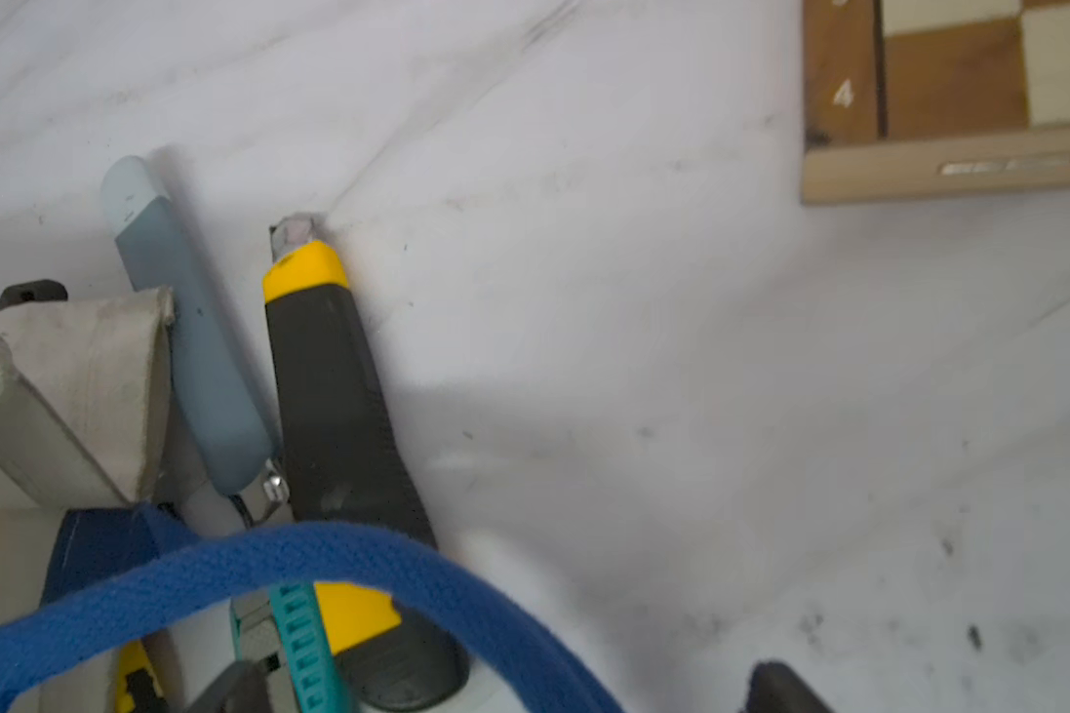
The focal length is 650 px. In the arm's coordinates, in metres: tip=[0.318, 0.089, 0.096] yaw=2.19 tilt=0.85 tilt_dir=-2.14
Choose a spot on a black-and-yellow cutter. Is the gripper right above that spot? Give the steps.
Black-and-yellow cutter: pixel (398, 658)
Going straight down, the gripper lands at: (633, 639)
Offset right in the image ≈ -0.059 m
Offset up in the image ≈ -0.006 m
Image right, in the arm's axes = (cos(yaw), sin(yaw)) = (cos(2.19), sin(2.19)) = (-0.580, 0.814)
Image up, in the arm's axes = (-sin(yaw), cos(yaw)) = (-0.814, -0.580)
Move = offset right × image right + offset up × image up = -0.059 × (-0.580, 0.814) + (-0.006) × (-0.814, -0.580) = (0.039, -0.045) m
New position = tip + move = (0.318, 0.089) + (0.039, -0.045) = (0.357, 0.044) m
Length of the move = √(0.039² + (-0.045)²) = 0.060 m
Lined up (within 0.02 m)? 0.060 ≥ 0.02, so no
